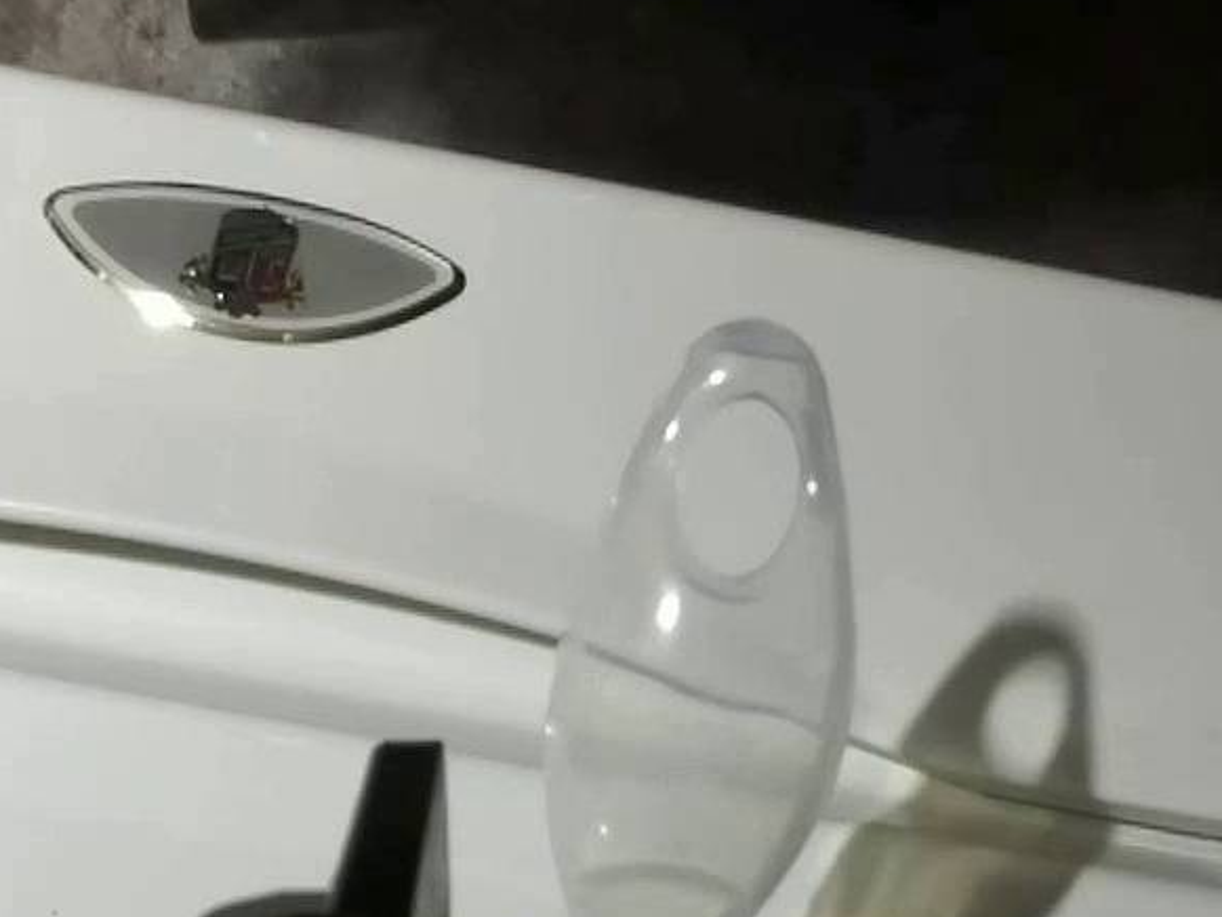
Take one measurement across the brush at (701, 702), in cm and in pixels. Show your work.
Real size ≈ 6.5 cm
Endpoints: (561, 651), (843, 755)
Size in pixels = √((843 − 561)² + (755 − 651)²) = 301 px
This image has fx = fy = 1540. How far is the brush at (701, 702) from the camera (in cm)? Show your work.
Depth = focal length × real size ÷ size in pixels = 1540 × 6.5 ÷ 301 = 33.3 cm
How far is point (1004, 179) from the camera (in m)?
1.195
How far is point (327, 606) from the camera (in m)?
0.325
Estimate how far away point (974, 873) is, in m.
0.331
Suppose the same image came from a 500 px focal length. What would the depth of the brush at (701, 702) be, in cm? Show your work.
Depth = focal length × real size ÷ size in pixels = 500 × 6.5 ÷ 301 = 10.8 cm
